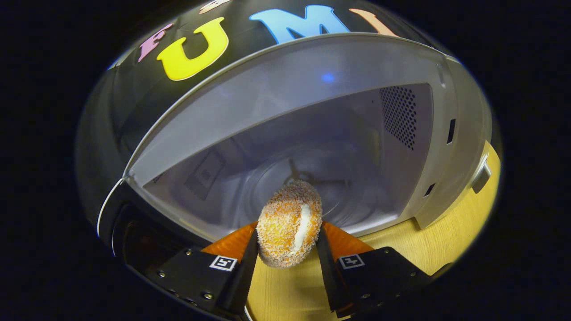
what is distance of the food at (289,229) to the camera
Approximately 10.6cm
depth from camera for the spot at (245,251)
Approximately 7.9cm
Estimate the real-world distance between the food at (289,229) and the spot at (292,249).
Approximately 2.0cm
